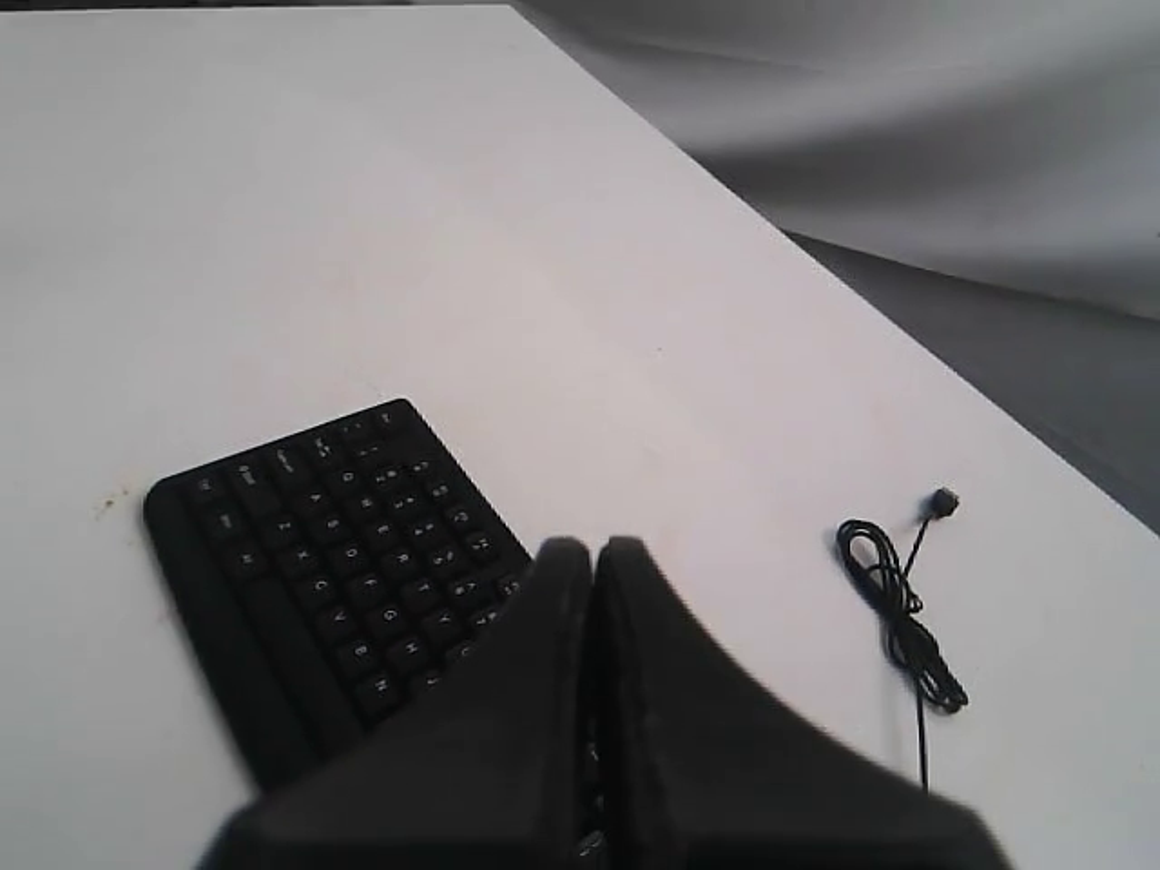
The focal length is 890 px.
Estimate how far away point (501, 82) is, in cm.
87.0
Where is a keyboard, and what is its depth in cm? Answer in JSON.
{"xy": [336, 560], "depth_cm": 41.4}
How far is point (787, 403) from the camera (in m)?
0.607
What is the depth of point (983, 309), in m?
0.933
